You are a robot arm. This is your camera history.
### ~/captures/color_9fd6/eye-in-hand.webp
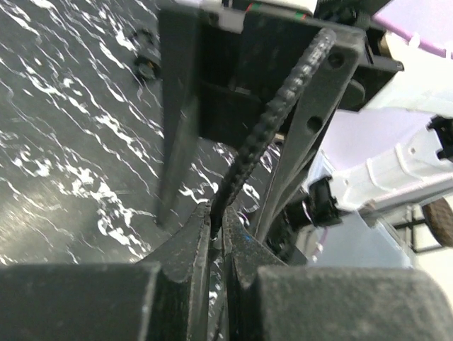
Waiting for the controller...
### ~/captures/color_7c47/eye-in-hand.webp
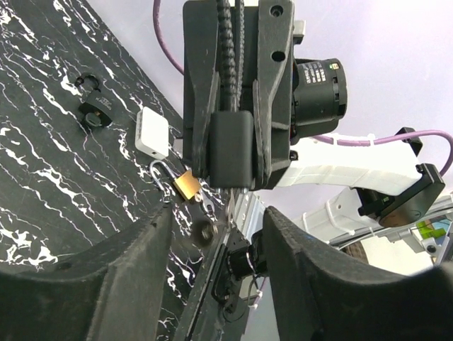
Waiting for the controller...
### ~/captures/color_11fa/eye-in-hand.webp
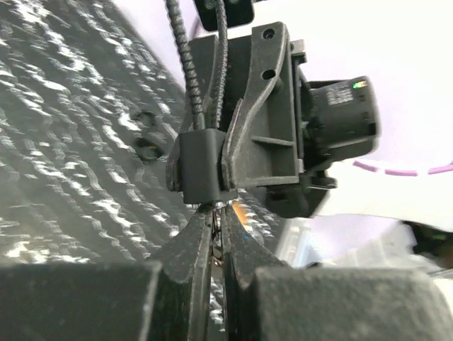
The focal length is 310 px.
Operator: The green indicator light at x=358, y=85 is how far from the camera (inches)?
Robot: 10.0
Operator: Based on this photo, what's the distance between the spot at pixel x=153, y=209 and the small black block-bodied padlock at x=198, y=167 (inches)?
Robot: 17.2
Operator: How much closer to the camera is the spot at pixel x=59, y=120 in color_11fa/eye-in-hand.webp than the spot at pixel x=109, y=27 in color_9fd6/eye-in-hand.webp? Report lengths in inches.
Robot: 2.9
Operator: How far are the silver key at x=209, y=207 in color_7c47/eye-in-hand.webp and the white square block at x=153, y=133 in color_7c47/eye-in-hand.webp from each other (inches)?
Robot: 8.4
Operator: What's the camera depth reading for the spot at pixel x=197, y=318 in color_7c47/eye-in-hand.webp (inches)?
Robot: 21.6
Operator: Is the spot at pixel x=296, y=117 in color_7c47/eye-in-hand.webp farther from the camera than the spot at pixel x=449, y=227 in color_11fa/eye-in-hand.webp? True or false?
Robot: False
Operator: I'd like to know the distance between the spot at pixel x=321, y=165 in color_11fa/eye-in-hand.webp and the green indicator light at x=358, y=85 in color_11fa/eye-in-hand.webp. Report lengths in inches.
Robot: 3.1
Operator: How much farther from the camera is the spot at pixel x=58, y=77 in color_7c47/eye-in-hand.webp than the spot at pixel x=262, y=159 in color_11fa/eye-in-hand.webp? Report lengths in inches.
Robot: 14.2
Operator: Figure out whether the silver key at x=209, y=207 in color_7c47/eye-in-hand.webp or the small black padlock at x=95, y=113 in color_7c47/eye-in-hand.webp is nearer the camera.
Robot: small black padlock
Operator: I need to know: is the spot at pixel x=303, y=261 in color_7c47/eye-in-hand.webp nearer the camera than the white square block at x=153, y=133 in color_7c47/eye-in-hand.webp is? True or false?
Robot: True
